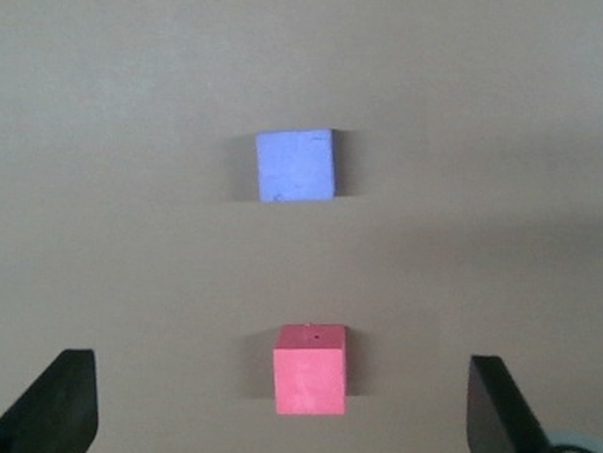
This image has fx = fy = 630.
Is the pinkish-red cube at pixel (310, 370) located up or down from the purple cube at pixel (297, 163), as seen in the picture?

down

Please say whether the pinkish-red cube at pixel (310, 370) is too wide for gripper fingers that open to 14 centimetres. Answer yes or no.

no

